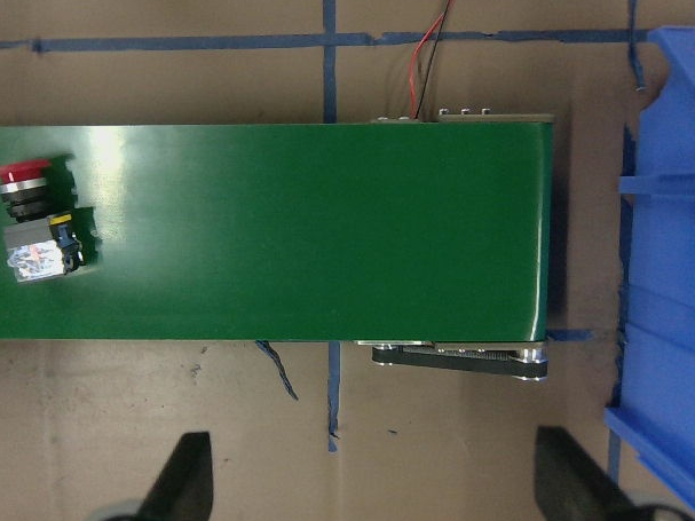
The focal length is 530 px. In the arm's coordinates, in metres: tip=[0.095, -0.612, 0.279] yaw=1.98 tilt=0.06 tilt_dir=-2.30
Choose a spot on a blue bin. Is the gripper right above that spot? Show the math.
Blue bin: pixel (653, 418)
Going straight down, the gripper lands at: (356, 314)
Offset right in the picture ≈ 0.217 m
Offset up in the picture ≈ -0.085 m
Picture right, in the arm's axes = (cos(yaw), sin(yaw)) = (cos(1.98), sin(1.98)) = (-0.398, 0.917)
Picture up, in the arm's axes = (-sin(yaw), cos(yaw)) = (-0.917, -0.398)
Move = offset right × picture right + offset up × picture up = 0.217 × (-0.398, 0.917) + (-0.085) × (-0.917, -0.398) = (-0.008, 0.233) m
Goal = tip + move = (0.095, -0.612) + (-0.008, 0.233) = (0.087, -0.379) m
Distance to move = √((-0.008)² + 0.233²) = 0.233 m
Lined up (within 0.02 m)? 0.233 ≥ 0.02, so no
